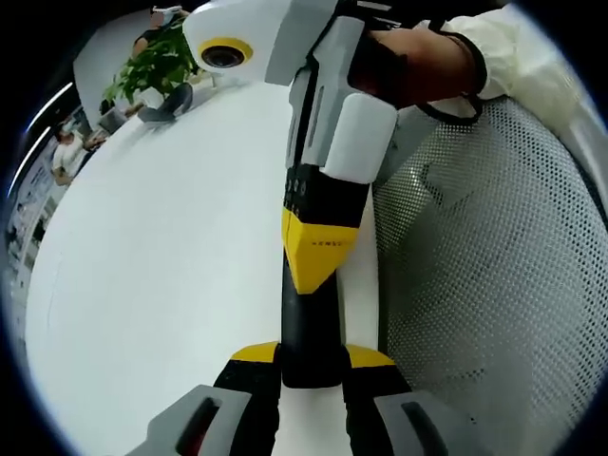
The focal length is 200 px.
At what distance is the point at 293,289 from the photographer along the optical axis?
0.383 ft

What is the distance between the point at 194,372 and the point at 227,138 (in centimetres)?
30.7

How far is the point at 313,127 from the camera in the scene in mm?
72

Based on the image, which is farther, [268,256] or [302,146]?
[268,256]

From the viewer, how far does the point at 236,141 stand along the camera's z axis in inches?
10.06

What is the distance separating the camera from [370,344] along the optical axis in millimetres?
123

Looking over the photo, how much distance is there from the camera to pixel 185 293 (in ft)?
0.465

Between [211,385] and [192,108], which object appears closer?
[211,385]

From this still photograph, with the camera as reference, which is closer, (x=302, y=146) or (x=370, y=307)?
(x=302, y=146)

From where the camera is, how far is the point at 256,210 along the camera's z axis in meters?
0.185

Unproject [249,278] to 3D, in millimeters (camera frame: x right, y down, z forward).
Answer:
(-50, 28, 150)

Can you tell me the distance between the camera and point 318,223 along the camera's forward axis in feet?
0.273

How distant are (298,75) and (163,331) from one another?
0.218 meters

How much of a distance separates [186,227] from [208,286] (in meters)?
0.074

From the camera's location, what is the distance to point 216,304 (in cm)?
13.8

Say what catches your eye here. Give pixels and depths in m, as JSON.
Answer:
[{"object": "black remote control", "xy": [310, 318], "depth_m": 0.109}, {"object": "white table", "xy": [161, 275], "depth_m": 0.148}]

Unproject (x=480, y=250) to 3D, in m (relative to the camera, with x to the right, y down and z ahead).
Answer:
(0.111, 0.005, 0.099)
